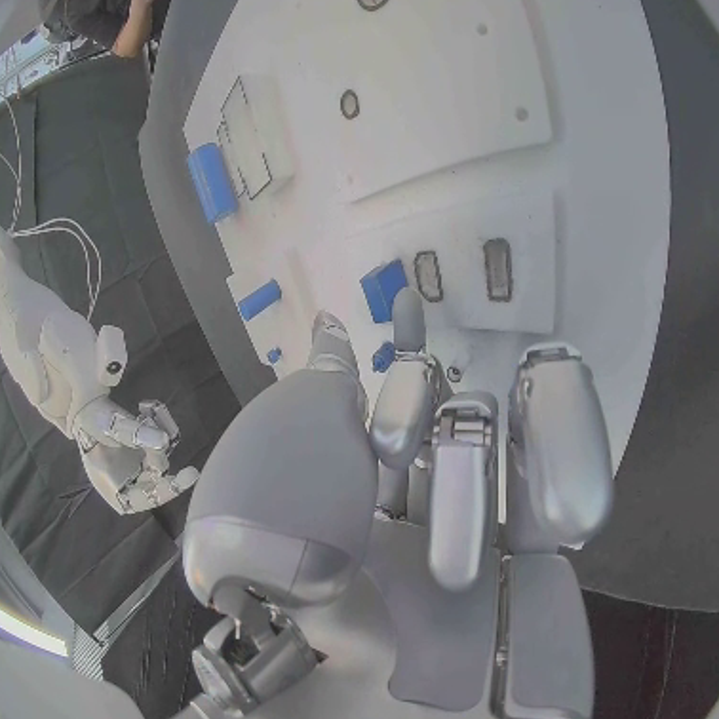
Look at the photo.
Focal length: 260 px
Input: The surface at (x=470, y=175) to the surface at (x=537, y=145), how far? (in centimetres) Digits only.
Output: 3.2
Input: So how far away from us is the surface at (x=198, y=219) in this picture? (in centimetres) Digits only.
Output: 32.2
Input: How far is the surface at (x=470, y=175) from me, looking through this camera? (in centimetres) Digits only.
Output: 9.9
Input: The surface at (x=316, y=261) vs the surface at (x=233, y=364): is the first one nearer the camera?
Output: yes
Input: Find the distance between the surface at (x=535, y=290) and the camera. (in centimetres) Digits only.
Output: 9.7
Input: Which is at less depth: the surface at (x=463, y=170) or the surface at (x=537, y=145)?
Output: surface at (x=537, y=145)
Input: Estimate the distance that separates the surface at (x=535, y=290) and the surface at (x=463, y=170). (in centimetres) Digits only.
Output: 5.4
